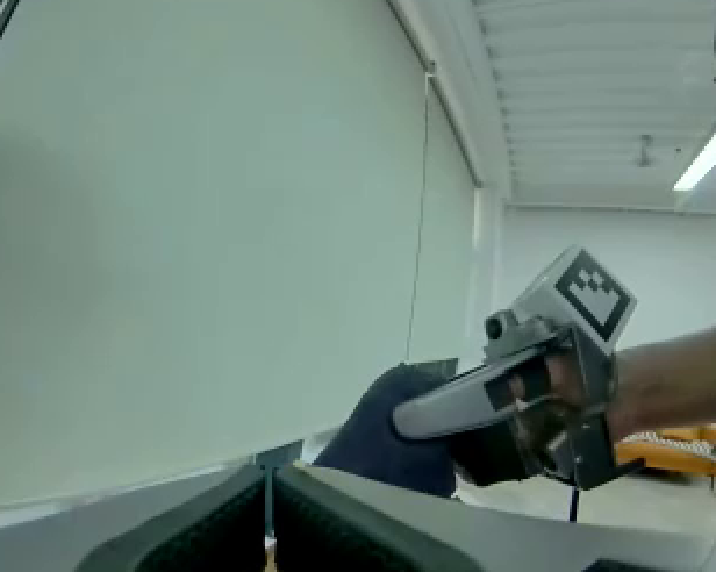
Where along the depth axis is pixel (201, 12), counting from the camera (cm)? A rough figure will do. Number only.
54
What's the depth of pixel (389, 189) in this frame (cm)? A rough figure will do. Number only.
127
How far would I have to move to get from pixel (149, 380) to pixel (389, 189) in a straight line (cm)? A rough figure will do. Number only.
103
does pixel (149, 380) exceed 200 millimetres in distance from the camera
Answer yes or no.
yes
